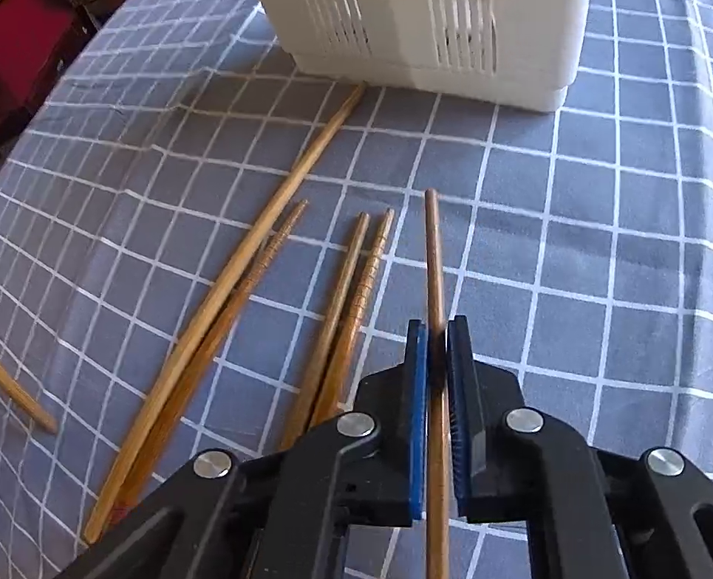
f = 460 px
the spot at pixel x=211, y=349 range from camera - 16.6 centimetres
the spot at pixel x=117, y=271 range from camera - 19.7 centimetres
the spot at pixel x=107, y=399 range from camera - 17.6 centimetres
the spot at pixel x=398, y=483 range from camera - 7.6 centimetres
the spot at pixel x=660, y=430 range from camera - 11.7 centimetres
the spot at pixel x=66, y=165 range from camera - 24.4 centimetres
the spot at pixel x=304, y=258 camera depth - 17.2 centimetres
